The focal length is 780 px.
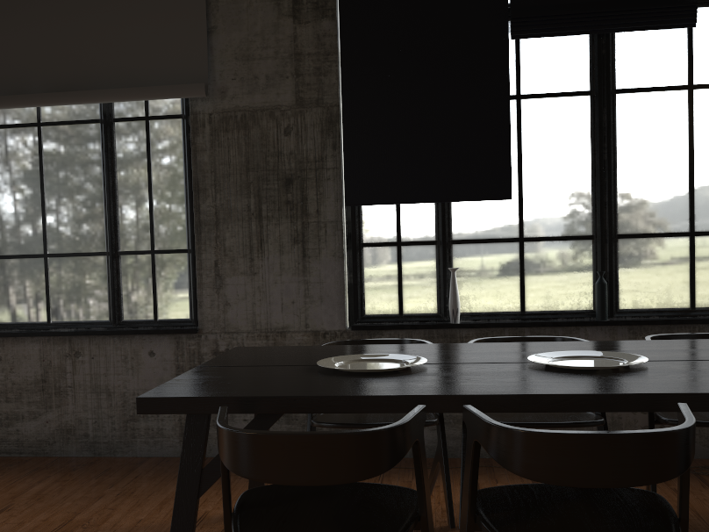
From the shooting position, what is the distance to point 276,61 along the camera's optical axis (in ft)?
19.1

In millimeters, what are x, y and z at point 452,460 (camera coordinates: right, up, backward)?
(715, -1422, -5679)

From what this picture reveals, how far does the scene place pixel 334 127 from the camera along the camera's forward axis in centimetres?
578

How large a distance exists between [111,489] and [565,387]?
134 inches

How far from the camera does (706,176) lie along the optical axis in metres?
5.64

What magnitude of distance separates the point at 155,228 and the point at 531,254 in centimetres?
287

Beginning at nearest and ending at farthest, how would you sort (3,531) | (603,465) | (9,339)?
(603,465) < (3,531) < (9,339)

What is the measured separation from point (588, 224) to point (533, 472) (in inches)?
144

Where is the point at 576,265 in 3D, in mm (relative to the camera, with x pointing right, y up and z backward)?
(1613, 1, -5739)

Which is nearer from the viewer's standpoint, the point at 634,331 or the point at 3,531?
the point at 3,531

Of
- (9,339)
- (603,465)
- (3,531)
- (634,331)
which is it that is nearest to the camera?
(603,465)

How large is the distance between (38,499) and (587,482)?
12.8 ft

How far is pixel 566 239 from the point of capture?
226 inches

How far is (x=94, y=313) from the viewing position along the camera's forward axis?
20.0ft

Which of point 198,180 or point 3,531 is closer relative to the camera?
point 3,531

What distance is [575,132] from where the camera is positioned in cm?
572

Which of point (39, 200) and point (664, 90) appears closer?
point (664, 90)

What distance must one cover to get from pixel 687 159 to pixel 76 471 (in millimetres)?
4951

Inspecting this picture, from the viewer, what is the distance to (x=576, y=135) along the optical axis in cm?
572

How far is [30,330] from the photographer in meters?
6.11

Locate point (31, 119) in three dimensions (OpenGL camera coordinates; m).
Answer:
(-2.56, 1.16, -6.11)

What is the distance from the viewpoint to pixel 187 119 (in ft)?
19.5

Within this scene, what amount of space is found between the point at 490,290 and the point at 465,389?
2.84 m
